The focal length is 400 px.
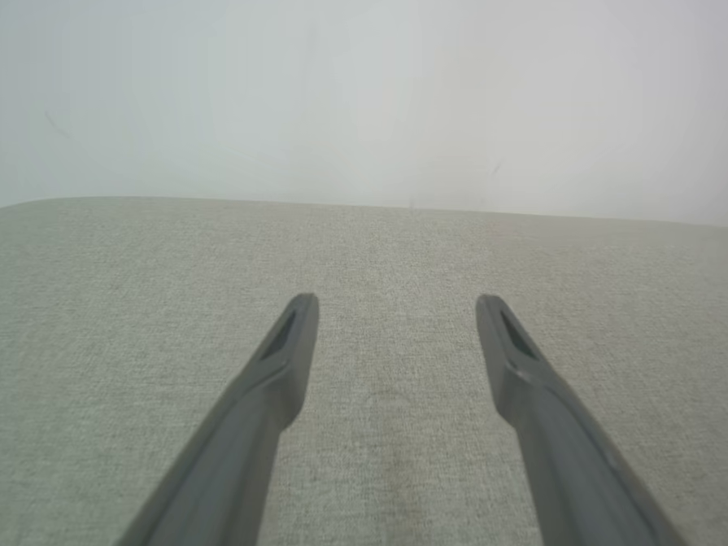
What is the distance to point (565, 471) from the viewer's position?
0.197ft

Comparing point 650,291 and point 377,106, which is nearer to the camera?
point 650,291

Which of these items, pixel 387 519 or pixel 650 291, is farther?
pixel 650 291

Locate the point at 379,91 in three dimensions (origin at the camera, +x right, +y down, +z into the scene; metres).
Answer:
(0.020, -0.232, 0.513)

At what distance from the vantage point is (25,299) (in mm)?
244

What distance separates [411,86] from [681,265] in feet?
1.205

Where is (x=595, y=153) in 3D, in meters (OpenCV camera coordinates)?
(0.343, -0.178, 0.571)

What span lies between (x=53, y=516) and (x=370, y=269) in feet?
0.675

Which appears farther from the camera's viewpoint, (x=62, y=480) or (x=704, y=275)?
(x=704, y=275)

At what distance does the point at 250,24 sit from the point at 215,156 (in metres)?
0.164

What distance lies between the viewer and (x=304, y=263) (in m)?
0.282

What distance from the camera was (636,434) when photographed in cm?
17.7

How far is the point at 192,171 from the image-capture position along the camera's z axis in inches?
21.64

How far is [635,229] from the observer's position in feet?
1.303

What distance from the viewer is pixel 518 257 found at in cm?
31.1

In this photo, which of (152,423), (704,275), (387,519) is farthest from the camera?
(704,275)

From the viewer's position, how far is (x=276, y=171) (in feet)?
1.829

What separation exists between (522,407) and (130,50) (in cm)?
57.6

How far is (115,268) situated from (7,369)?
9.3 centimetres

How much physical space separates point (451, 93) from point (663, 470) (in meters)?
0.481

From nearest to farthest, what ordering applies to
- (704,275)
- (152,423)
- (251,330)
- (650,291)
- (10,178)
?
(152,423) → (251,330) → (650,291) → (704,275) → (10,178)

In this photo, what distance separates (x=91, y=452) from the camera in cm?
16.2

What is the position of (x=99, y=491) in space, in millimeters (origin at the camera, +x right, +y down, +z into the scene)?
(-103, 85, 149)
